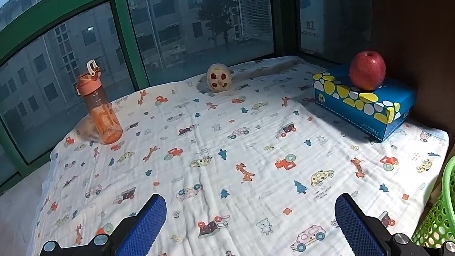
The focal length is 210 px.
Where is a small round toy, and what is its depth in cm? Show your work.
Location: (218, 76)
Edge pixels: (216, 63), (221, 91)
Size in pixels = sqrt((221 - 216)^2 + (91 - 63)^2) = 28 px
Real size ≈ 9.0 cm
Depth = focal length * real size / size in pixels = 210 * 9.0 / 28 = 67.5 cm
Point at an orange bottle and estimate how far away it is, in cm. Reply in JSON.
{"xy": [89, 87], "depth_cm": 40.6}
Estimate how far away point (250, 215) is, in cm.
30.2
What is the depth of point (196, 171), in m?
0.39
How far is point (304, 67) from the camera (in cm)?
75.8
